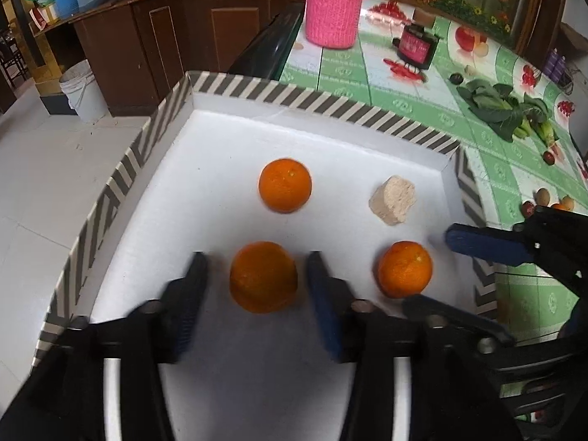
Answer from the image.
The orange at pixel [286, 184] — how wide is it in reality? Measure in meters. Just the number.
0.030
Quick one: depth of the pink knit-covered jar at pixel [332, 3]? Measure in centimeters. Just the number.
24.7
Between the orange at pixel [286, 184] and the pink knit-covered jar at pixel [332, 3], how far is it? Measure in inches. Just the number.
10.7
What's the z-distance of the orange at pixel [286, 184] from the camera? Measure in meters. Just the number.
0.136
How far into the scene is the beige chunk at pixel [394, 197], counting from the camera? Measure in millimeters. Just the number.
139
